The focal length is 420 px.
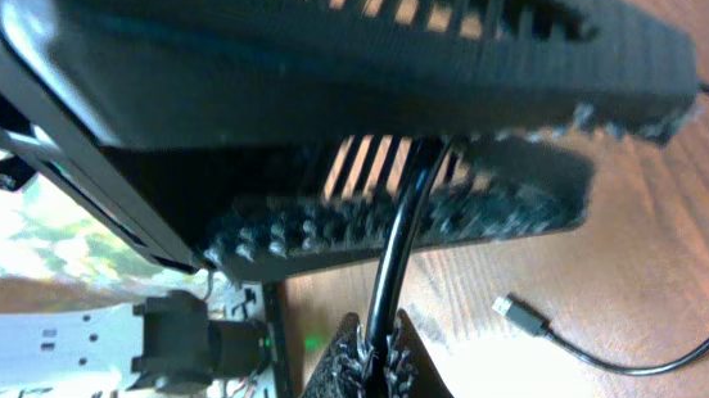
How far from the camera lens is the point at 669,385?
268 millimetres

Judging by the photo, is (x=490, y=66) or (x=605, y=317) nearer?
(x=490, y=66)

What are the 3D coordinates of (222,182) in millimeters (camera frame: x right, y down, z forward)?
(-28, -3, 88)

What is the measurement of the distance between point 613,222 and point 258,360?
374 millimetres

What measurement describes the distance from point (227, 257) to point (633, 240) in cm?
32.0

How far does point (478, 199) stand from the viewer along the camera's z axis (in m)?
0.090

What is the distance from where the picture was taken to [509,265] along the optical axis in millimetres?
356

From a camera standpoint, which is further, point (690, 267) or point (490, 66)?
point (690, 267)

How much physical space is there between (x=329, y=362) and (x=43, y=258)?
1.498m

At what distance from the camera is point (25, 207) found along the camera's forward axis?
1077 mm

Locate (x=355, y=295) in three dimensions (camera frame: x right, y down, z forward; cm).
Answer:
(0.1, 10.4, 44.7)

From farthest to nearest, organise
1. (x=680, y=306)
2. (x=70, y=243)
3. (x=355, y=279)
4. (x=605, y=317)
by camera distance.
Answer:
(x=70, y=243) → (x=355, y=279) → (x=605, y=317) → (x=680, y=306)

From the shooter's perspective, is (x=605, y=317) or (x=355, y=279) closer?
(x=605, y=317)

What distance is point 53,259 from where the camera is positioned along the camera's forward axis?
1.253 meters

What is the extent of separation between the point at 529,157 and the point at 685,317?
27.2 cm

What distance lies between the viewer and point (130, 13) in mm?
37

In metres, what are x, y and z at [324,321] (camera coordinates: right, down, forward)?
(-0.033, 0.136, 0.464)

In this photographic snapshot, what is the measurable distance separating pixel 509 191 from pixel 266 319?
43.9 centimetres

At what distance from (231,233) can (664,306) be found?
316mm

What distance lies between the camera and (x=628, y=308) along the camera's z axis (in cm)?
29.4

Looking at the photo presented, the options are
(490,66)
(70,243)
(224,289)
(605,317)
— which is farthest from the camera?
(70,243)

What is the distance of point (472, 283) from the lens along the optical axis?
372 millimetres

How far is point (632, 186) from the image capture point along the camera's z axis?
31.4 centimetres
